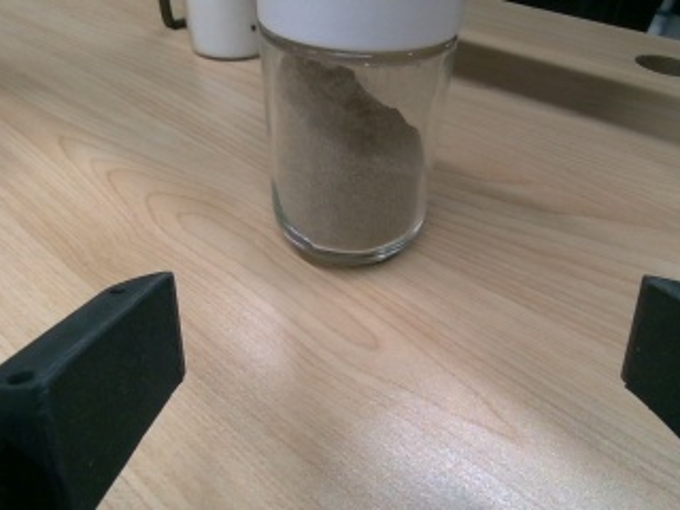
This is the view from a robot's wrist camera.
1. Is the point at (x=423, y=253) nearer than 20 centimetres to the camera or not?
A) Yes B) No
A
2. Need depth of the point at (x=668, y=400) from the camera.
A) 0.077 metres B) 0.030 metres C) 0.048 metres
A
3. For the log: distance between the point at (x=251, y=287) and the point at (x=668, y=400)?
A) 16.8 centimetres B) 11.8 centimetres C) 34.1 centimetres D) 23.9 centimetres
B
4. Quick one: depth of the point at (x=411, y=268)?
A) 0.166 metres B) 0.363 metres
A
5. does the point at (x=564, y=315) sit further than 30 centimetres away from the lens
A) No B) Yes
A
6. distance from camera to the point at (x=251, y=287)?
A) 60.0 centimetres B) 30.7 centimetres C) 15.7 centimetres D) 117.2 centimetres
C
